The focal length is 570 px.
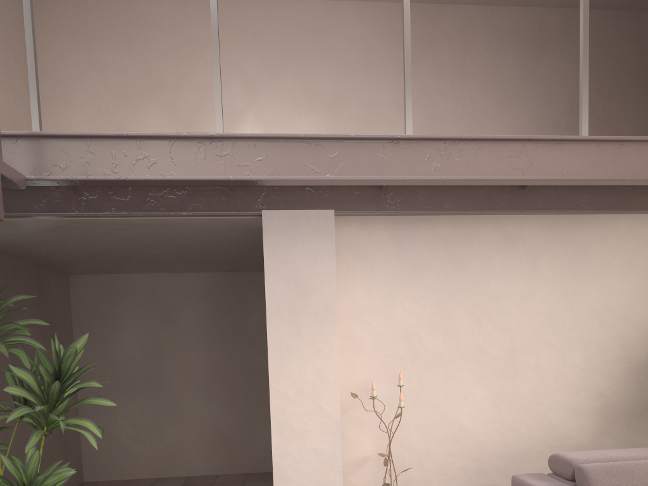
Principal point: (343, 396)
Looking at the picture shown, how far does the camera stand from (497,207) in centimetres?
345

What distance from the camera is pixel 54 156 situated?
8.26 ft

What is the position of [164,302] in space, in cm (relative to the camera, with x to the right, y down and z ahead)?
(-175, -92, 562)

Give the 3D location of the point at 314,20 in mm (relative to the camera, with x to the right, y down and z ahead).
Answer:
(-249, -3265, 4986)

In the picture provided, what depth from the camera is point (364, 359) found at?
3458 millimetres

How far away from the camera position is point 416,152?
2686 millimetres

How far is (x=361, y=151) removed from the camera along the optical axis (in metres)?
2.66

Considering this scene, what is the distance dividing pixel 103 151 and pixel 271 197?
1002mm

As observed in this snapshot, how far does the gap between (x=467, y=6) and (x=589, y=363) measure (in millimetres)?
3629

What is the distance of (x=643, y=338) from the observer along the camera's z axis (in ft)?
11.9

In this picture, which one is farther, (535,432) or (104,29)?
(104,29)

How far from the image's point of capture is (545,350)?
3578 millimetres

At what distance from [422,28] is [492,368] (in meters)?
3.46

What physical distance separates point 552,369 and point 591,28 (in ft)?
12.3

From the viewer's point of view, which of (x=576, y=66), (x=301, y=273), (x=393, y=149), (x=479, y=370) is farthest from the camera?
(x=576, y=66)

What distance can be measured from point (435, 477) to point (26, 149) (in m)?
2.73

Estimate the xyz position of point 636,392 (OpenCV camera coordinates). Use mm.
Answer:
(1872, -27, 3667)

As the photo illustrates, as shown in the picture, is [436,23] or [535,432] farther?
[436,23]

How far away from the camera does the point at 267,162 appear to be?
8.59 ft

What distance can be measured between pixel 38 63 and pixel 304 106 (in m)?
2.22

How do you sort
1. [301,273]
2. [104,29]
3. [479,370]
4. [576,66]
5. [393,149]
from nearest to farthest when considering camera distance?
1. [393,149]
2. [301,273]
3. [479,370]
4. [104,29]
5. [576,66]

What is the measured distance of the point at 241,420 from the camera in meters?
5.80

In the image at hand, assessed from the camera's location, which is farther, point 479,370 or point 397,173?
point 479,370
